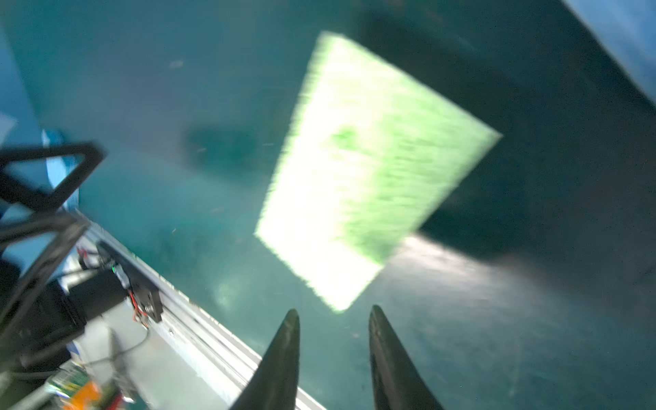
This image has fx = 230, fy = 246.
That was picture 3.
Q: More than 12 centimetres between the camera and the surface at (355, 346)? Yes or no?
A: yes
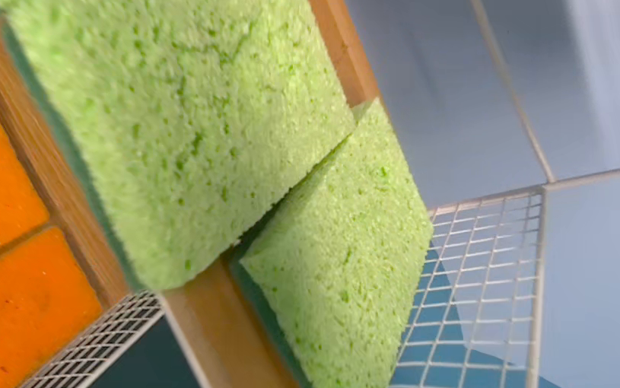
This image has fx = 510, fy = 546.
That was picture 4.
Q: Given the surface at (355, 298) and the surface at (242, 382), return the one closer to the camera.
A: surface at (242, 382)
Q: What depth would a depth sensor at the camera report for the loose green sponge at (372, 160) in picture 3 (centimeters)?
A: 9.9
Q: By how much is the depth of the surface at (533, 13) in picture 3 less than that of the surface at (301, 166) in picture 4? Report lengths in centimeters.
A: 9.6
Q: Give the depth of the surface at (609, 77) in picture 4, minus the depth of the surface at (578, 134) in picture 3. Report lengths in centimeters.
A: 29.6
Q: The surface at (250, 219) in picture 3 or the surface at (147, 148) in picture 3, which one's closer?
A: surface at (250, 219) in picture 3
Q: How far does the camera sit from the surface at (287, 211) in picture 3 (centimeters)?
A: 13.3
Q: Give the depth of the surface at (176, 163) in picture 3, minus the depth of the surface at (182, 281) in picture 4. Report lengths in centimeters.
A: 9.9
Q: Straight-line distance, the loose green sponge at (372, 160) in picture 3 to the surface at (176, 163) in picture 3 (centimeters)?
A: 20.9
